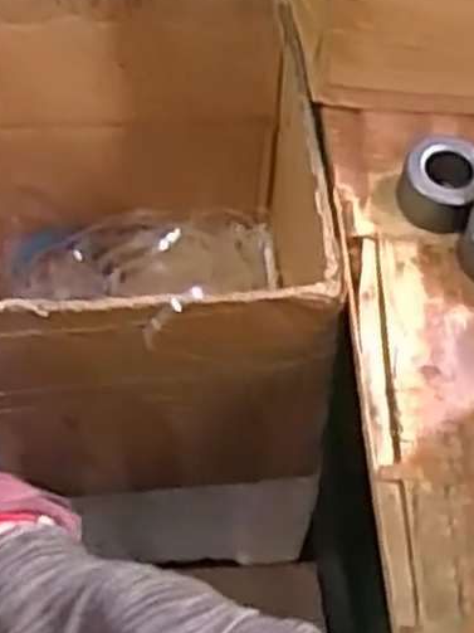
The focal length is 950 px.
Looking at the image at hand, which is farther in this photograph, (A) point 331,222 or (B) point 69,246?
(B) point 69,246

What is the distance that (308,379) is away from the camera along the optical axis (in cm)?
74.7

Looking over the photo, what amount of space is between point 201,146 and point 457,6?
13.01 inches

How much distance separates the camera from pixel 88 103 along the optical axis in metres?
0.879

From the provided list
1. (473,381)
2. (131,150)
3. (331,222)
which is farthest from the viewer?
(131,150)

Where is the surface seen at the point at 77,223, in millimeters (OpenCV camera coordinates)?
(-167, -97, 1011)

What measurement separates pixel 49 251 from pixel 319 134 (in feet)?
1.206

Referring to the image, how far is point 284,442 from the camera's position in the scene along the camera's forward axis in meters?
0.841

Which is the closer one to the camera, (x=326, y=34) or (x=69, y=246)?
(x=326, y=34)

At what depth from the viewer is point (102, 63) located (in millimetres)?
850

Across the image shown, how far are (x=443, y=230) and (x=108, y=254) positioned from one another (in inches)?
17.19

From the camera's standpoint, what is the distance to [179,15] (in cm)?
81.8

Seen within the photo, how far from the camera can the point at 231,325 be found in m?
0.661

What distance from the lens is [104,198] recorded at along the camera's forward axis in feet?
3.141

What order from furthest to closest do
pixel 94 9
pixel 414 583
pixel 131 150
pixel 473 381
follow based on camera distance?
pixel 131 150, pixel 94 9, pixel 473 381, pixel 414 583

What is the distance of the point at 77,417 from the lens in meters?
0.756

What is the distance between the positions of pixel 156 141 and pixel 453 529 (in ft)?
1.628

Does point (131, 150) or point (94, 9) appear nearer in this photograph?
point (94, 9)

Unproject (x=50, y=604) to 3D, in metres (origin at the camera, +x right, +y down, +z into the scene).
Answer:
(-0.061, 0.095, 0.312)

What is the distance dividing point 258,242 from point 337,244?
33.9cm

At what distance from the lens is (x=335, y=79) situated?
2.345 feet

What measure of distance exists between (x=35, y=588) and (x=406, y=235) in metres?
0.429

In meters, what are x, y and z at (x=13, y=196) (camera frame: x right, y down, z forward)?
(-0.219, -0.116, 0.953)
